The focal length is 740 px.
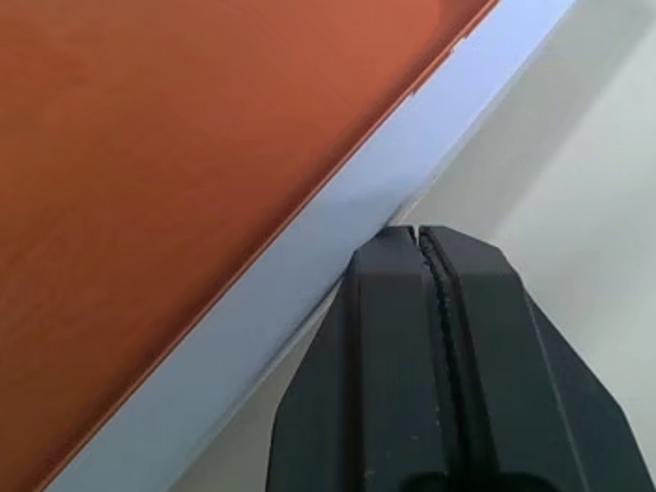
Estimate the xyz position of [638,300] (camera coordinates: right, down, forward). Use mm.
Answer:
(62, 11, 146)

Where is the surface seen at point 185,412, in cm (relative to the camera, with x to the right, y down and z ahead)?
(-1.6, 1.8, 8.3)

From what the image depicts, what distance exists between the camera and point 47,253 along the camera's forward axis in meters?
0.087

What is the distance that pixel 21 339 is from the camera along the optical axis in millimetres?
84

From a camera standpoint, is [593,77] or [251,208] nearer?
[251,208]

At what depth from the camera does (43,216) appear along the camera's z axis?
0.089m

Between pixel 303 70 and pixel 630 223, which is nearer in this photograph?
pixel 303 70

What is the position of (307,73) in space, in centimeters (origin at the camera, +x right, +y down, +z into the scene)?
(-0.3, -2.4, 10.0)

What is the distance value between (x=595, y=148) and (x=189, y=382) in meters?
0.110

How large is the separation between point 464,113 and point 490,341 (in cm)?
4.4

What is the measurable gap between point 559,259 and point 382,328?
0.085m

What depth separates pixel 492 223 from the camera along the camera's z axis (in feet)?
0.476

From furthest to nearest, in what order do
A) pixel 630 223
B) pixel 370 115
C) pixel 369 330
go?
pixel 630 223
pixel 370 115
pixel 369 330

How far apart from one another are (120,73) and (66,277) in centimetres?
2.8

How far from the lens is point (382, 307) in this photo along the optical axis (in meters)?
0.075

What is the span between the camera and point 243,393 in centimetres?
8.6

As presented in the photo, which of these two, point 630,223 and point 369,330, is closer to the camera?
point 369,330

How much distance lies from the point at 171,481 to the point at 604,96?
129 millimetres

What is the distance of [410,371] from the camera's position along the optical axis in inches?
2.60

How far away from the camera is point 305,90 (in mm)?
100

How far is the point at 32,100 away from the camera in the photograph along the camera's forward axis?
0.093 m

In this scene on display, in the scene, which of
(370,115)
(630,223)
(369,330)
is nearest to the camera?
(369,330)

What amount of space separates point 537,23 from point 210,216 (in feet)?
0.192
